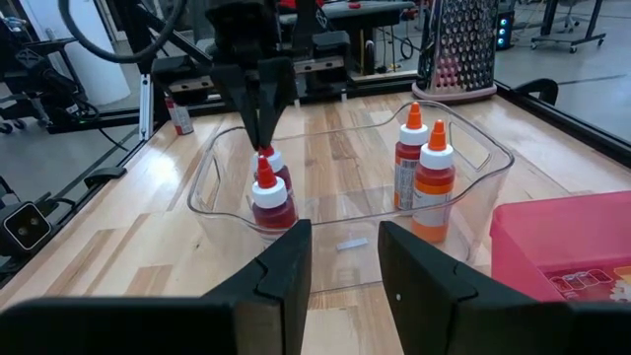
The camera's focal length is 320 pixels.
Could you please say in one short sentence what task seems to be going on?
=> A robot seems to be moving small bottles into or out of a clear container.
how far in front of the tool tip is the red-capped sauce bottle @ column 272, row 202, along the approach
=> 13.4 cm
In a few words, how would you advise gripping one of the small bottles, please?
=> Gently, keeping it upright.
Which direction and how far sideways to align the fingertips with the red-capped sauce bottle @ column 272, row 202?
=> 4.5 cm to the left
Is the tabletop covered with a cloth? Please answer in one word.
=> No
